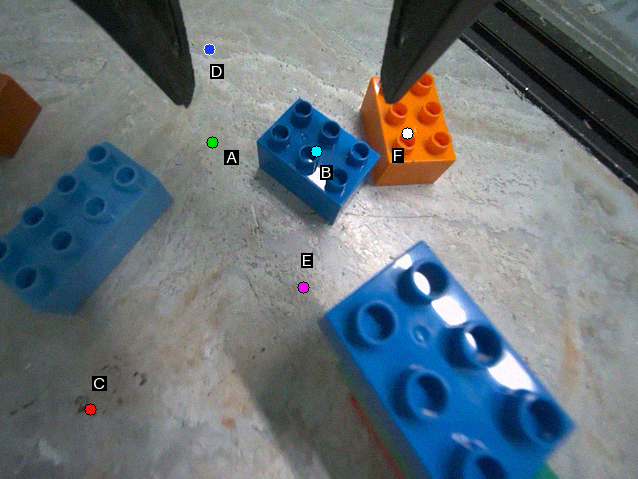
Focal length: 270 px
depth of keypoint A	14cm
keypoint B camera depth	12cm
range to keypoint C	10cm
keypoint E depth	12cm
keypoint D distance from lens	16cm
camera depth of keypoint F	13cm
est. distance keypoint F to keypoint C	17cm
